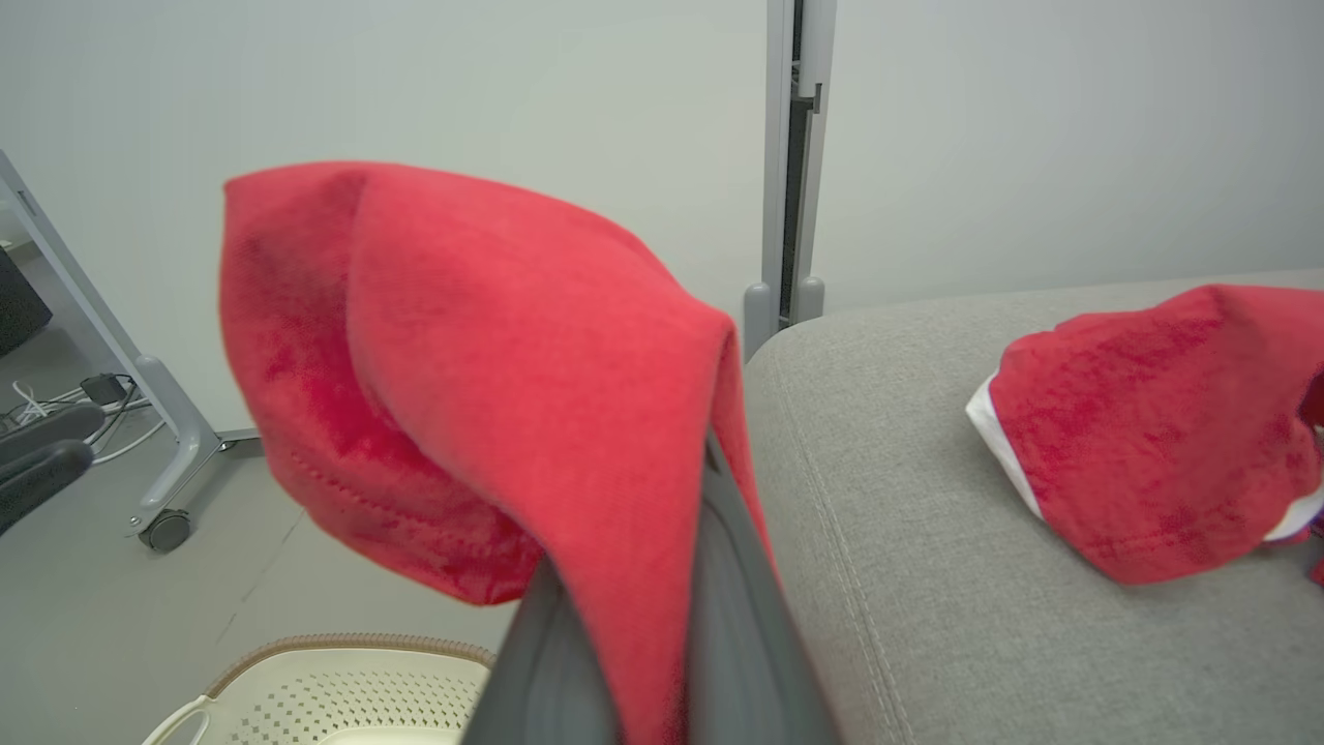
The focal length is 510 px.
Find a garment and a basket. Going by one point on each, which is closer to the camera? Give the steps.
Garment: at (1146, 410), depth ≈ 21.2 cm
Basket: at (333, 689), depth ≈ 47.6 cm
Compare the depths: 21.2 < 47.6
Closer: garment
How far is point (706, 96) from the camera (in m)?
0.604
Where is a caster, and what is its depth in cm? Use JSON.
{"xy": [168, 531], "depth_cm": 73.7}
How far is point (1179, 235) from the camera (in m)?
0.723
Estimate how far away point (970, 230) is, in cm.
71.6
